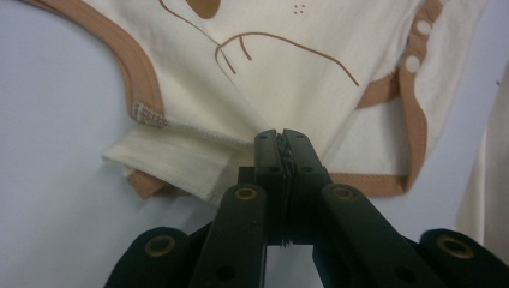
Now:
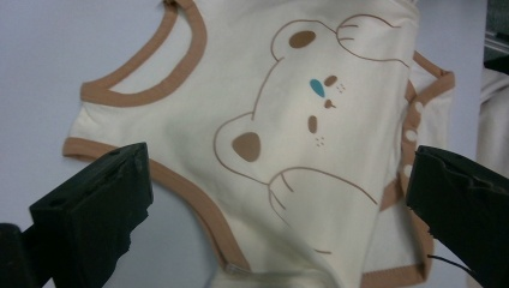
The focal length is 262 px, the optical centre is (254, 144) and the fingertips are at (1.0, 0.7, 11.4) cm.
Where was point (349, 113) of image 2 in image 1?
out of view
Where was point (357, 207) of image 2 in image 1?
[329, 82]
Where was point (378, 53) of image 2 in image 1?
out of view
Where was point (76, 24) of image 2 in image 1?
out of view
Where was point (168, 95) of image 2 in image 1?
out of view
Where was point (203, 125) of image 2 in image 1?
out of view
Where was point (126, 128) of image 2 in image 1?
out of view
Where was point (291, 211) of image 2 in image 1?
[242, 79]
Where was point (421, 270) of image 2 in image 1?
[403, 181]
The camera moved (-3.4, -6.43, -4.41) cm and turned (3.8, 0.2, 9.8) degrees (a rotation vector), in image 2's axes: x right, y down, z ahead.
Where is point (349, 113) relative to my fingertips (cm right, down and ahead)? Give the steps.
Match in image 1: out of view, so can't triangulate
Estimated depth ~ 20.1 cm
Right of the camera = (x - centre x) * depth / focal length = (349 - 254) * 20.1 / 262 = 7.3 cm
Down from the camera = (y - centre y) * depth / focal length = (113 - 144) * 20.1 / 262 = -2.4 cm
From the fingertips = (right, down, depth) - fingertips = (7.3, -2.4, 20.1) - (1.0, 0.7, 11.4) = (6.3, -3.1, 8.7) cm
If I closed now, would that point be between the fingertips? no
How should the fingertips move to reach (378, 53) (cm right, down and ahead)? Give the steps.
Match in image 1: out of view, so can't triangulate
Estimated depth ~ 22.6 cm
Right of the camera = (x - centre x) * depth / focal length = (378 - 254) * 22.6 / 262 = 10.7 cm
Down from the camera = (y - centre y) * depth / focal length = (53 - 144) * 22.6 / 262 = -7.8 cm
From the fingertips = (right, down, depth) - fingertips = (10.7, -7.8, 22.6) - (1.0, 0.7, 11.4) = (9.7, -8.5, 11.2) cm
If I closed now, would that point be between the fingertips? no
